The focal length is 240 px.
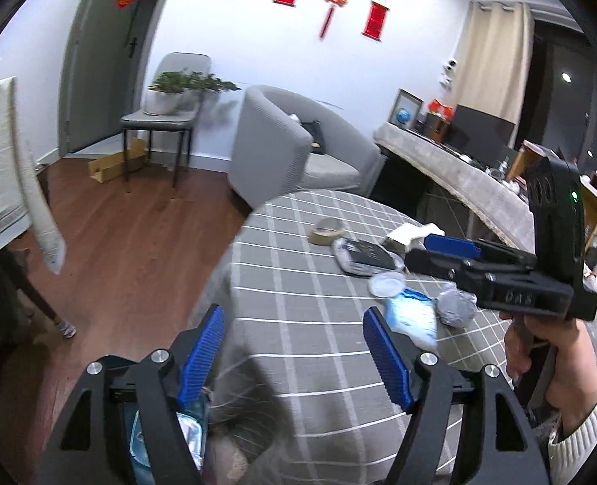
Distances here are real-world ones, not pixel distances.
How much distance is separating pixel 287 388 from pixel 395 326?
0.115 metres

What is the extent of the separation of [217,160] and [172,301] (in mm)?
1165

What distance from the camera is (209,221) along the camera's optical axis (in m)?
1.131

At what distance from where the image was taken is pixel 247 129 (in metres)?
1.039

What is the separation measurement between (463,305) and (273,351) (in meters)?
0.218

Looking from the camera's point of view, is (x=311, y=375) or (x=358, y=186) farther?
(x=358, y=186)

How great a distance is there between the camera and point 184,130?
1.034 metres

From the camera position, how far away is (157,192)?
1195 mm

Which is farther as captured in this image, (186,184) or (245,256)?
(186,184)

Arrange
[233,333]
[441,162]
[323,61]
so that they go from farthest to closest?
1. [323,61]
2. [441,162]
3. [233,333]

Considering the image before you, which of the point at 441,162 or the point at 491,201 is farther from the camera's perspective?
the point at 441,162

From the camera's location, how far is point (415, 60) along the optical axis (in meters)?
1.270

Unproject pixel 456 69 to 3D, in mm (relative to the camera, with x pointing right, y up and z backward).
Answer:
(1287, 1399, -1249)

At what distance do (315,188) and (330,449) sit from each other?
1050 millimetres

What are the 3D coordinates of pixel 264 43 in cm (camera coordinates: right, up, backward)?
(-20.3, 126.2, -113.1)

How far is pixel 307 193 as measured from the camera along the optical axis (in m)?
0.413

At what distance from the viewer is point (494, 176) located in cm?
77.5

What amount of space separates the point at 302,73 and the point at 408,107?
83.3 cm

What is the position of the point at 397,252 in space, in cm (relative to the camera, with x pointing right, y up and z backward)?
(14.2, -1.5, -32.6)

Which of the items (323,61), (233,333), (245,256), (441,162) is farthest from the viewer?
(323,61)

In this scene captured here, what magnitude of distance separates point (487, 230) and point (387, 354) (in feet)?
4.395

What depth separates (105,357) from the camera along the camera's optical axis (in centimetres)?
27.3

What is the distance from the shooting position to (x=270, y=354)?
16.5 cm
